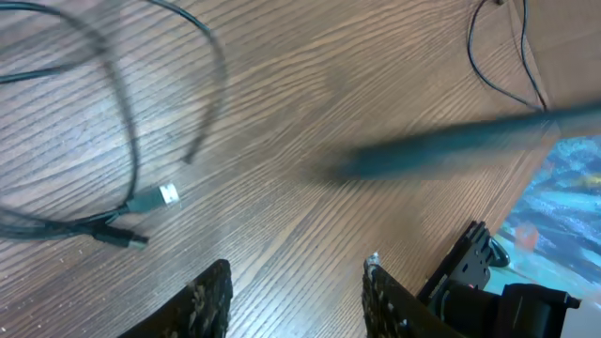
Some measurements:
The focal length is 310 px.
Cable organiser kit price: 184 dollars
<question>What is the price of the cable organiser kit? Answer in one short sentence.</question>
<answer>The cable organiser kit costs 184 dollars.</answer>
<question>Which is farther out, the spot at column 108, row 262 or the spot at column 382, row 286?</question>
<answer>The spot at column 108, row 262.</answer>
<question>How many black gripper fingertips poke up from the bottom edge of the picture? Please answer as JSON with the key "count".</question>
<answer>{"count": 2}</answer>
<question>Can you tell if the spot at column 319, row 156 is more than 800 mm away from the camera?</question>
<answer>Nope.</answer>
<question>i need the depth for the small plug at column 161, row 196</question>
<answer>274 mm.</answer>
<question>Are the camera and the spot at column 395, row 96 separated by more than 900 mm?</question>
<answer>Nope.</answer>
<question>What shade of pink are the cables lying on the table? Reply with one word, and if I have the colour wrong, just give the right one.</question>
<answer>Black</answer>
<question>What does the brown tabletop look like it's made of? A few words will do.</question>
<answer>Wood, or a wood-grain laminate</answer>
